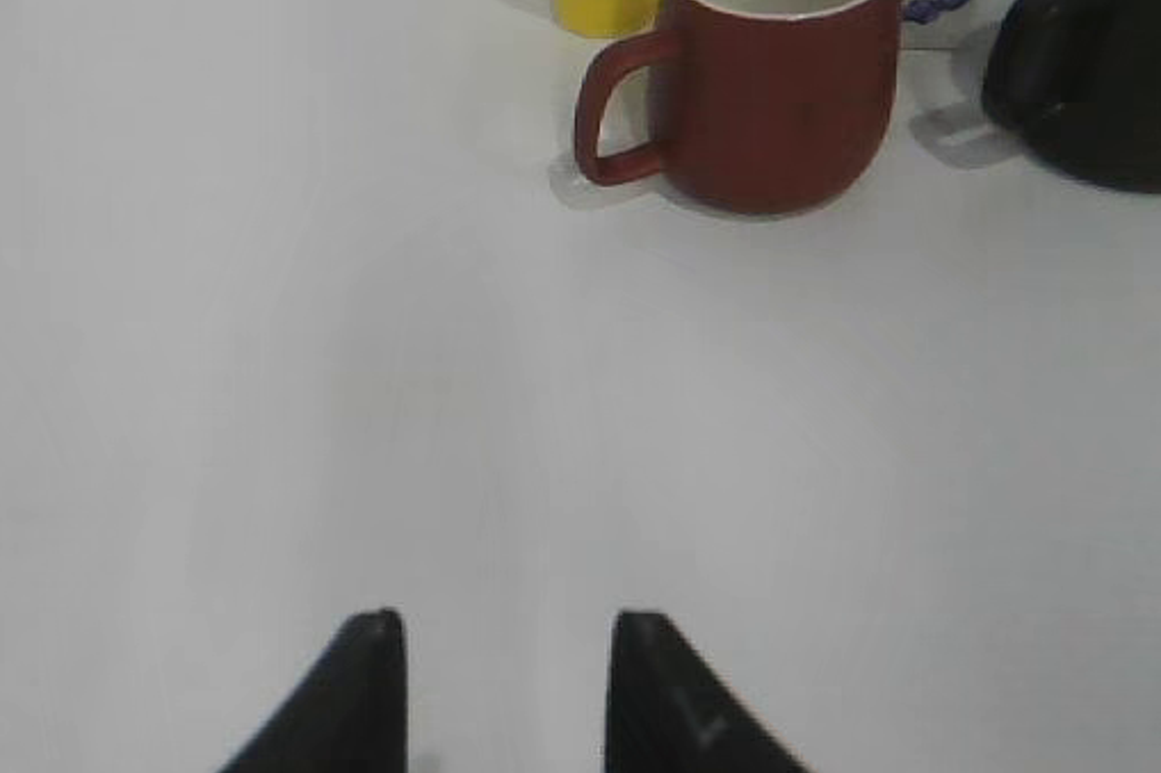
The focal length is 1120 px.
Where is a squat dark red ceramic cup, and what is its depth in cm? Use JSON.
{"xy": [772, 55], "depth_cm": 36.5}
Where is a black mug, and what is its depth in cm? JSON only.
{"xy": [1116, 44], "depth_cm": 37.7}
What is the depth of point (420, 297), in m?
0.410
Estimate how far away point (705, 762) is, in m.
0.087
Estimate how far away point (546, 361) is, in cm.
38.3
